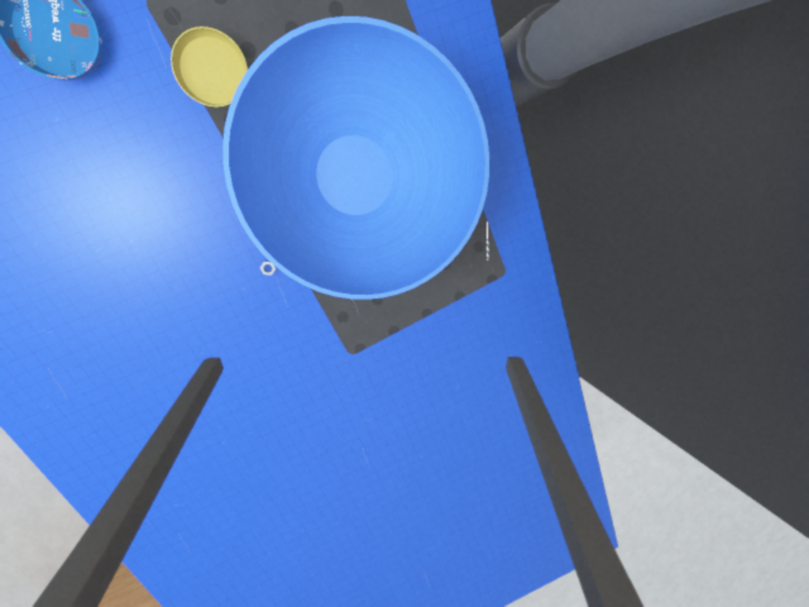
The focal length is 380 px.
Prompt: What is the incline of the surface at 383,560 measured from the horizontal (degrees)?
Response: 0

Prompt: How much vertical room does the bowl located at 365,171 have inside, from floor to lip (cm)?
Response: 11.2

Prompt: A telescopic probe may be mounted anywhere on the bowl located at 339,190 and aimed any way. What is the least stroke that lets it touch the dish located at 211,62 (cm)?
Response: 5.6

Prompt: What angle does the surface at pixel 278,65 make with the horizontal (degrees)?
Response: 77

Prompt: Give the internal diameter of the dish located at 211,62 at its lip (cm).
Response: 7.0

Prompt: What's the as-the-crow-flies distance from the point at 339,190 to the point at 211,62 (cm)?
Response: 18.1

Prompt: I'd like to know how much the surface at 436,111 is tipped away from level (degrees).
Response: 59

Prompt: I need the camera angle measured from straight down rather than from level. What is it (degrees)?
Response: 20

